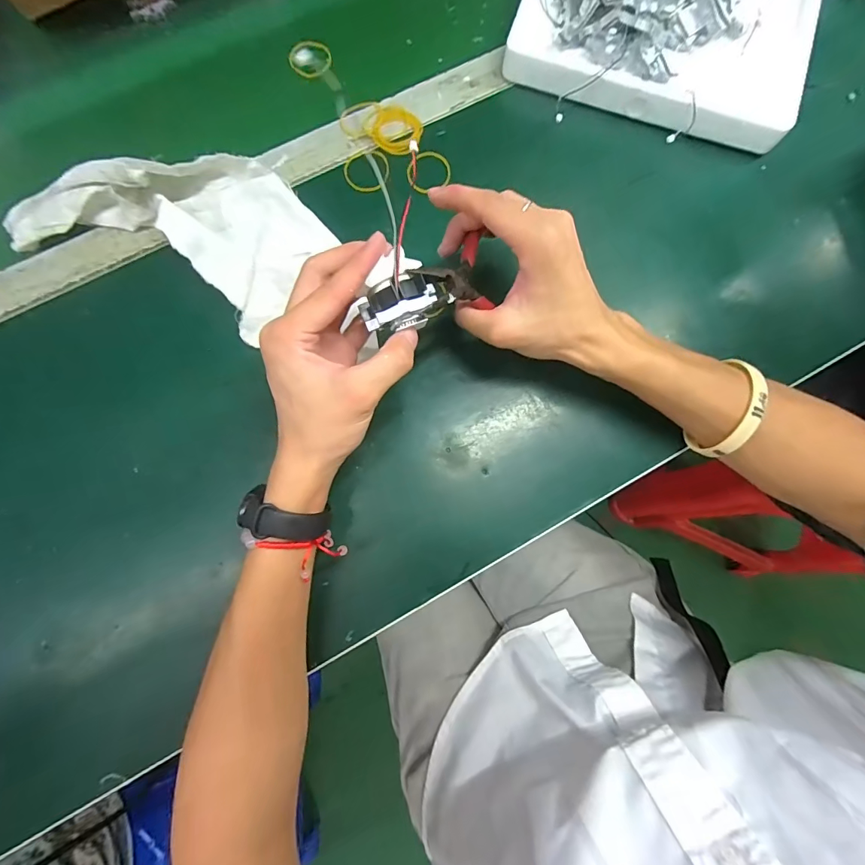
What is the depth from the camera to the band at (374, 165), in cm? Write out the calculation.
Edge pixels: (342, 172), (390, 172)
Actual span parallel to the image plane ≈ 4.1 cm
Span in pixels = 390 - 342 = 48 px
Focal length ≈ 420 px
Depth = focal length * actual span / span in pixels = 420 * 4.1 / 48 = 35.9 cm
